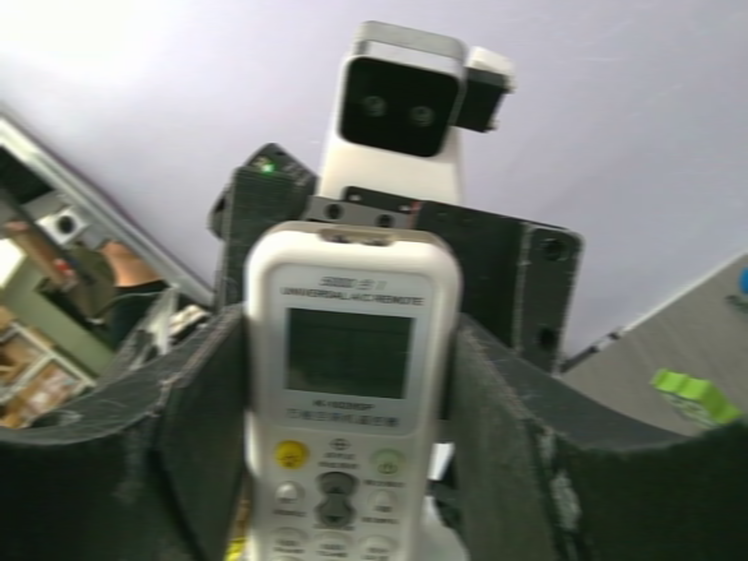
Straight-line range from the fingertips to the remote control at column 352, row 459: 3.6 centimeters.
